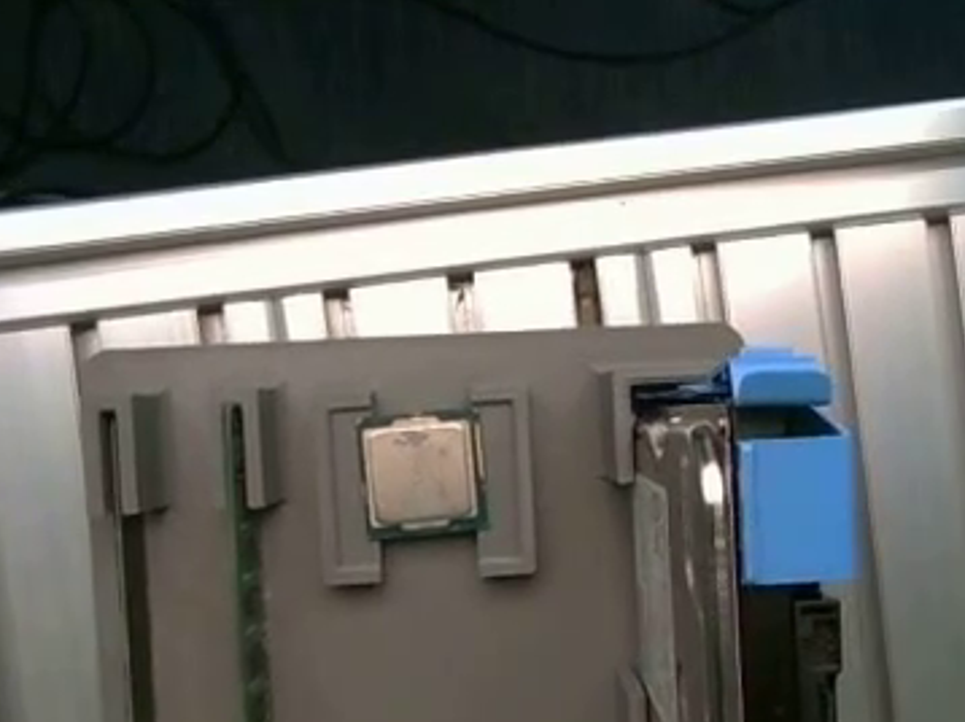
From the image, the width of the processor chip at column 421, row 459 is estimated at 35 mm.
The distance from the camera to the processor chip at column 421, row 459 is 323 mm.
